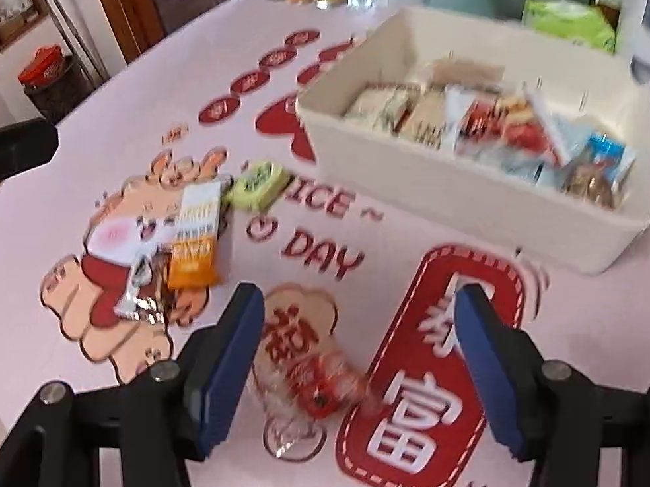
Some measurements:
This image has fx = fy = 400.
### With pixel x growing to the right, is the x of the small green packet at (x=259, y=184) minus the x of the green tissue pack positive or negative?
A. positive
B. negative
B.

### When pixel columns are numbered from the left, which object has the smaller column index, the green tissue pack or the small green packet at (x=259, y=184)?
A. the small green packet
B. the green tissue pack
A.

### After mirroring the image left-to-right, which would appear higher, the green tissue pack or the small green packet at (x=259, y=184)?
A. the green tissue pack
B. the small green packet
A.

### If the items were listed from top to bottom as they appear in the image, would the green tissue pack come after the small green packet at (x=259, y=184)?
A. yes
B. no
B.

